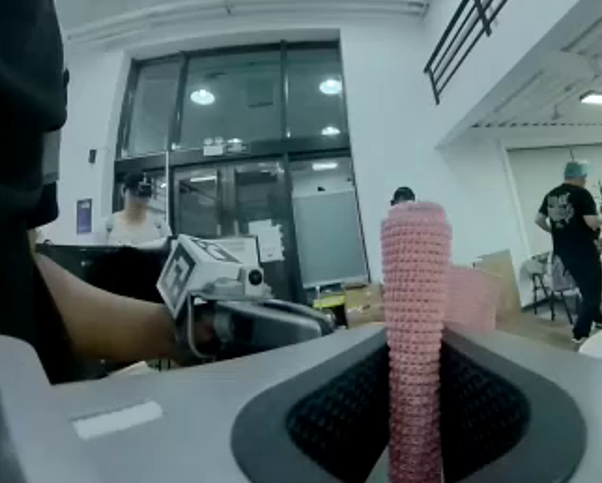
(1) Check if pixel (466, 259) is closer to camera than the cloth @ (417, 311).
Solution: No
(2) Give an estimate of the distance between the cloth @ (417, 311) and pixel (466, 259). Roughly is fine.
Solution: 4.0m
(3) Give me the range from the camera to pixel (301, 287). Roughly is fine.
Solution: 3.9m
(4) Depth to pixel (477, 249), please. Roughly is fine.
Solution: 3.4m
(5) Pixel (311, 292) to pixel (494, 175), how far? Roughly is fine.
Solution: 3.2m
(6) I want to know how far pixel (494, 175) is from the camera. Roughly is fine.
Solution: 3.5m
